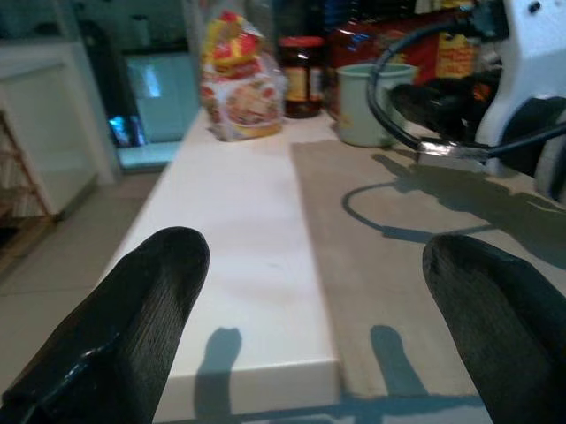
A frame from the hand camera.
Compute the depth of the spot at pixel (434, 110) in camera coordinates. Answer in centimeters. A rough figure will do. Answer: Somewhere near 25 cm.
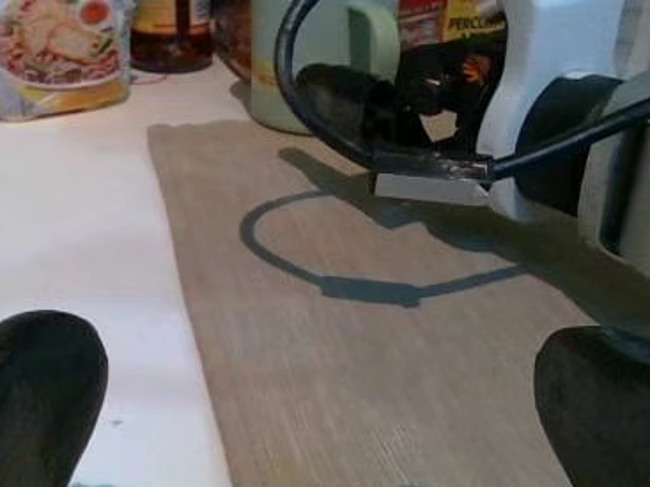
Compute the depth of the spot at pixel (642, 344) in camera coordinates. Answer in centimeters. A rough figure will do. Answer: Somewhere near 9 cm.
